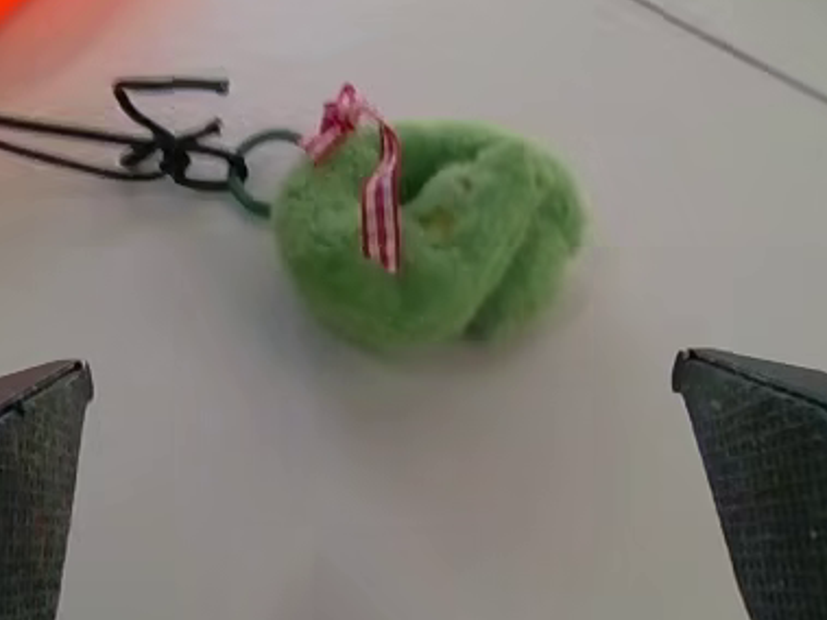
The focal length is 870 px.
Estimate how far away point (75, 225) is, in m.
0.202
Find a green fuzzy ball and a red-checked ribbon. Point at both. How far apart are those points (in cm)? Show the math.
Green fuzzy ball: pixel (492, 208), depth ≈ 17.8 cm
Red-checked ribbon: pixel (345, 112), depth ≈ 19.7 cm
Gap in the image plane ≈ 3.8 cm
Depth gap = 19.7 − 17.8 = 1.9 cm
Total distance = √(gap in the image plane² + depth gap²) = √(3.8² + 1.9²) = 4.2 cm
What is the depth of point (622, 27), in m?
0.273
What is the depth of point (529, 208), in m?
0.181
